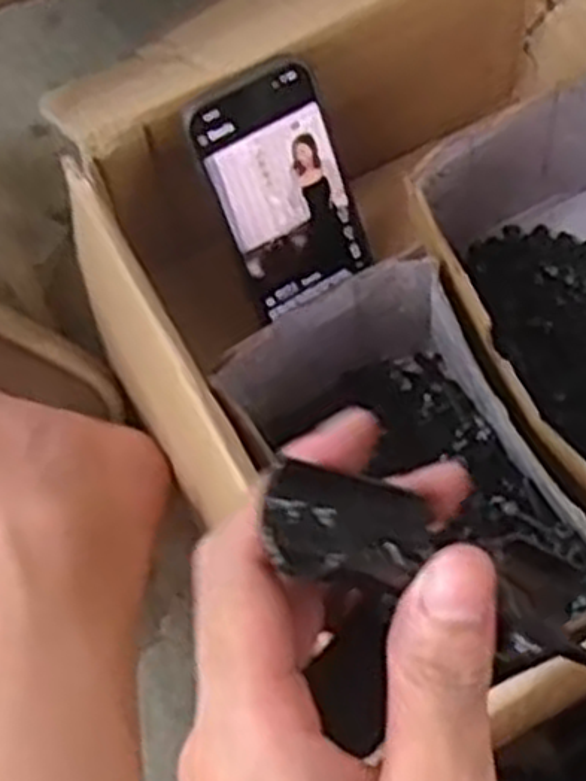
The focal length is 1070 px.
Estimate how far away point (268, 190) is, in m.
0.55
